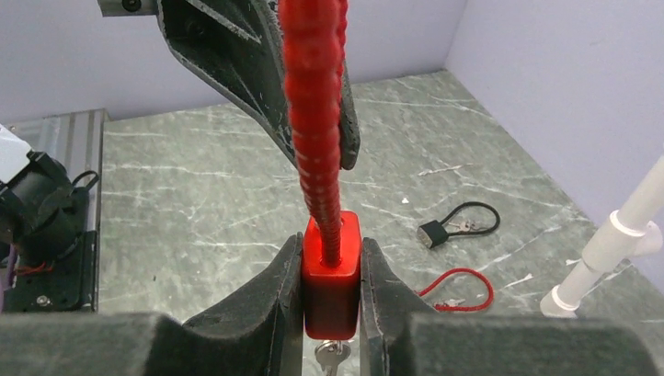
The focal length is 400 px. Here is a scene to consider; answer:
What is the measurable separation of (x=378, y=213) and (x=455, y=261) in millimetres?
132

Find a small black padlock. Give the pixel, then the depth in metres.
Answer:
[433, 233], 0.557 metres

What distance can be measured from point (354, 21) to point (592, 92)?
434 mm

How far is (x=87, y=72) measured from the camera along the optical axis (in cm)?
68.3

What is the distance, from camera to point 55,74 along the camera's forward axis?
669mm

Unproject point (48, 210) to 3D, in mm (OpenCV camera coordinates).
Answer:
(-318, 25, 458)

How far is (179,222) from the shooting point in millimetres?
577

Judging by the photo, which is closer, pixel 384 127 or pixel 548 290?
pixel 548 290

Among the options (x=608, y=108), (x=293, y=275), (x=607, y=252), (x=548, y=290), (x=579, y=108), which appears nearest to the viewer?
(x=293, y=275)

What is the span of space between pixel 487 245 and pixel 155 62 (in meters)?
0.63

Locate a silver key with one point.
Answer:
[329, 359]

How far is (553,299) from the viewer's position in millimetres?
464

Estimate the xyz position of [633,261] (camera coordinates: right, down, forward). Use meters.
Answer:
(0.442, 0.108, 0.557)

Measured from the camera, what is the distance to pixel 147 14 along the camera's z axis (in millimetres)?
146

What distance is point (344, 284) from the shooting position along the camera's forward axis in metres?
0.11

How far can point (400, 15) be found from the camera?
0.79 metres

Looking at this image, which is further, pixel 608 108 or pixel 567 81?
pixel 567 81

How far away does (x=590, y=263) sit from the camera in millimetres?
400

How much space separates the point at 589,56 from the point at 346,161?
0.63m
